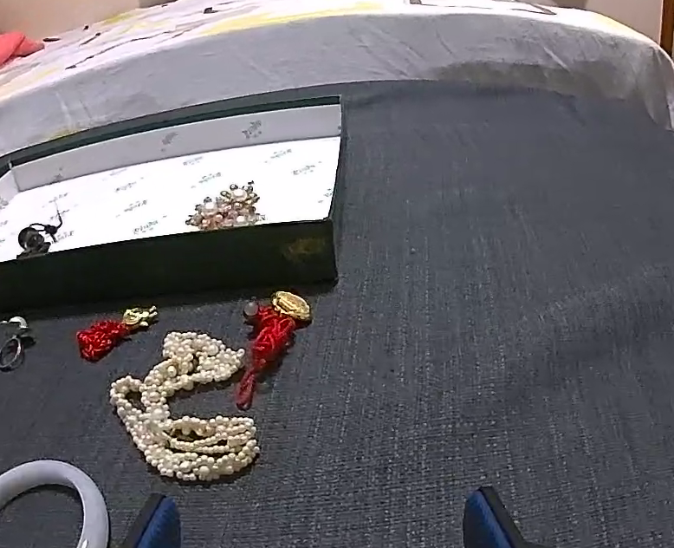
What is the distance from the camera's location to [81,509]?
0.541ft

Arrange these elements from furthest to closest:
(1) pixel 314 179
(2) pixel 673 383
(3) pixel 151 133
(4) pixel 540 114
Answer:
(4) pixel 540 114 > (3) pixel 151 133 > (1) pixel 314 179 > (2) pixel 673 383

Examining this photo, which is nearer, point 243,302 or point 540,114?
point 243,302

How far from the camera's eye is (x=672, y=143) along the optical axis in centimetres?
40.3

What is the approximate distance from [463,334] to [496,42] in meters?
0.493

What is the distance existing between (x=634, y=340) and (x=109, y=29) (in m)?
1.548

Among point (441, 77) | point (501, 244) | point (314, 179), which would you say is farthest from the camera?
point (441, 77)

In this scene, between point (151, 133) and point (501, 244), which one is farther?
point (151, 133)

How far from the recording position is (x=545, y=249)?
0.889 feet

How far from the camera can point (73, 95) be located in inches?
25.88

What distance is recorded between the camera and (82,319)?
0.263 m

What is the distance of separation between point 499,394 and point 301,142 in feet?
0.953

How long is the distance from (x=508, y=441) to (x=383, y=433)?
0.148 feet

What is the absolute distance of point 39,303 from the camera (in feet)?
0.902

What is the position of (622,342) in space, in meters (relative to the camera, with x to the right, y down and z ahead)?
(0.124, 0.025, 0.206)

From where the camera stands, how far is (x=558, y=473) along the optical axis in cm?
15.9

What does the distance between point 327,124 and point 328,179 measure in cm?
8.4

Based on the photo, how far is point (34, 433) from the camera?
0.198 m

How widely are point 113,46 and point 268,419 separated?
3.006ft

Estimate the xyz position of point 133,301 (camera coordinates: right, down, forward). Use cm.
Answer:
(-10.8, 1.2, 26.9)

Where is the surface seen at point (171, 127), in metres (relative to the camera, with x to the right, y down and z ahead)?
(-0.137, -0.128, 0.426)

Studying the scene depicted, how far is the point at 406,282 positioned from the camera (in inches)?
10.08
